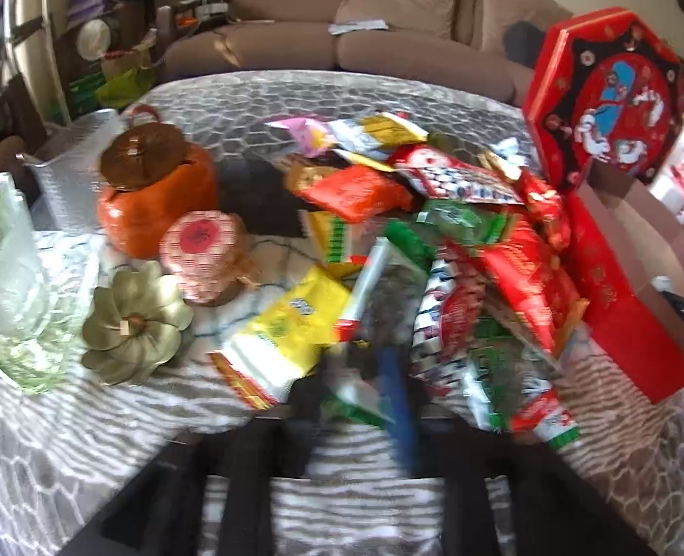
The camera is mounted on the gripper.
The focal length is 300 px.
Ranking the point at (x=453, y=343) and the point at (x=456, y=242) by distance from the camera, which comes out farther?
the point at (x=456, y=242)
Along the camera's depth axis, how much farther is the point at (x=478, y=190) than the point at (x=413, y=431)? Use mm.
98 mm
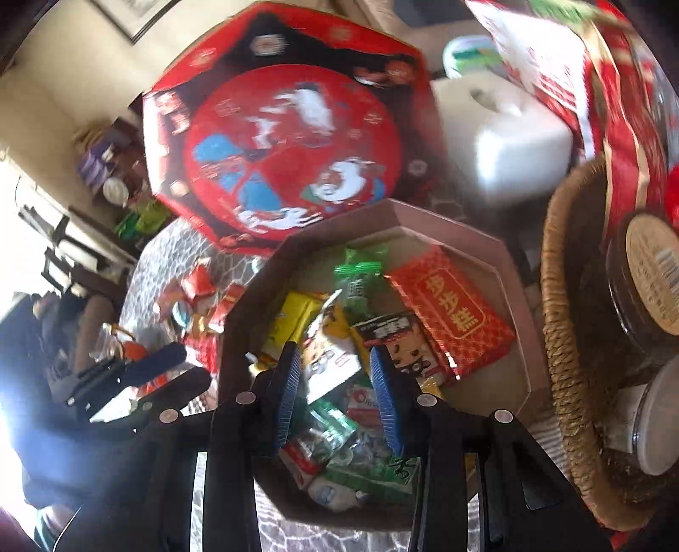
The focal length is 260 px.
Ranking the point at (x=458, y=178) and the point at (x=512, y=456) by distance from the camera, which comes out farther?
the point at (x=458, y=178)
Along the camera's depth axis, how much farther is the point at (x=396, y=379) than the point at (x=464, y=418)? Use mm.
23 mm
